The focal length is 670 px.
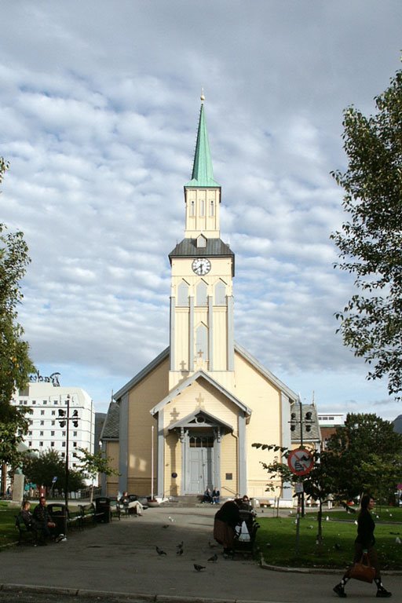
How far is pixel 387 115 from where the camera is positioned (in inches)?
692

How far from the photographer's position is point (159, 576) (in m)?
13.5

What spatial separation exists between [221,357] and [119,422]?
329 inches

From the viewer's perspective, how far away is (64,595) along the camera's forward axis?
11.4 m

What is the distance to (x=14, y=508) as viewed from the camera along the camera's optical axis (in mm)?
35844

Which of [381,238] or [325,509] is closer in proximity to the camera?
[381,238]

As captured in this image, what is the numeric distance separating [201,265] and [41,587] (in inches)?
1416

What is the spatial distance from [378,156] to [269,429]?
29.6 meters

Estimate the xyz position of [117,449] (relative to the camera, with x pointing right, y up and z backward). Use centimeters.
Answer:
(-604, -1070, -4844)

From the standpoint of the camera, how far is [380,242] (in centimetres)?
1800

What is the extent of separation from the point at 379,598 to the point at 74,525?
15.7 metres

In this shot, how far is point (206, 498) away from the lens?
3966 cm

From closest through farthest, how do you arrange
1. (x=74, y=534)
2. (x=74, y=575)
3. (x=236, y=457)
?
(x=74, y=575) → (x=74, y=534) → (x=236, y=457)

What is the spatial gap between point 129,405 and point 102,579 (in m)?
33.5

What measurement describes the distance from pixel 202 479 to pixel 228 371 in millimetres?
7291

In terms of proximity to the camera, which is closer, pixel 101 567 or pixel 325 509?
pixel 101 567

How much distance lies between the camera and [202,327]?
45875 mm

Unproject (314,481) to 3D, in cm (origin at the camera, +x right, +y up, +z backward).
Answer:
(284, -452, -1680)

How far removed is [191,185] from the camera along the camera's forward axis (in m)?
48.8

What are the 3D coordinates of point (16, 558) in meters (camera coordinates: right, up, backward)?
(-4.35, -6.07, -15.82)

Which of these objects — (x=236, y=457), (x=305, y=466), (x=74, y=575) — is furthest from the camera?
(x=236, y=457)

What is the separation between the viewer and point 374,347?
57.4 ft
